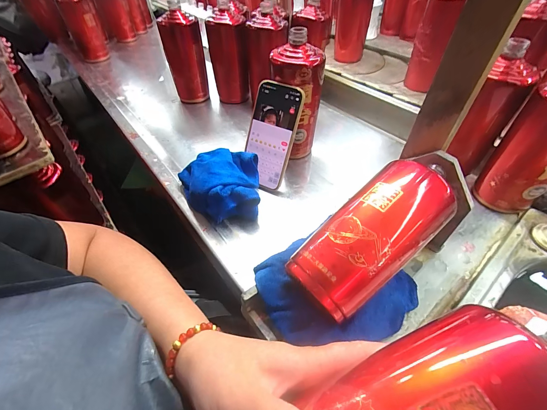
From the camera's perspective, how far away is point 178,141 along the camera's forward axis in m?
0.545

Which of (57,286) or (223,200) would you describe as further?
(223,200)

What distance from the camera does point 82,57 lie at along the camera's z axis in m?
0.787

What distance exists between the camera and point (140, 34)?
0.913 m

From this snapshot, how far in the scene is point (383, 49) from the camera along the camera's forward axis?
697mm

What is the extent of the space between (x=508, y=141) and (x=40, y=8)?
4.084 ft

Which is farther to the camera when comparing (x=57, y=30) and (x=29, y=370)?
(x=57, y=30)

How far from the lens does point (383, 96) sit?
56.1cm

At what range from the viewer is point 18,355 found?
13.7cm

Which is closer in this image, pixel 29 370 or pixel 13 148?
pixel 29 370

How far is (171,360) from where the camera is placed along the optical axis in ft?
0.630

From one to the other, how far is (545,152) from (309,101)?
0.301m

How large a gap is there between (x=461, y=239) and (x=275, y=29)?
48.2 centimetres

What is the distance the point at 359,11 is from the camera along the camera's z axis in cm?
65.0

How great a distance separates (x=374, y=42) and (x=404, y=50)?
0.081 meters

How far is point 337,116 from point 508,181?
0.350 m

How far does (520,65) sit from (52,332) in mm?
518

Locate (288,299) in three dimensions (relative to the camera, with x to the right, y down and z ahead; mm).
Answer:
(16, 100, 281)

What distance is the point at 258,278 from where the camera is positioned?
0.962 feet

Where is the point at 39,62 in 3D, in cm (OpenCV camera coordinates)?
(-126.3, -77.0, 143.8)

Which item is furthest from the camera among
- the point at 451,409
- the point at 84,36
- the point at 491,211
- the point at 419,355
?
the point at 84,36

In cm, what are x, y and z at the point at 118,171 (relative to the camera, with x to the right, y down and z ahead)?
(-68.1, -14.9, 117.0)

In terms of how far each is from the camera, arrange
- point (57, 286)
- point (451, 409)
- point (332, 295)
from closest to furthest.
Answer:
point (451, 409) < point (57, 286) < point (332, 295)
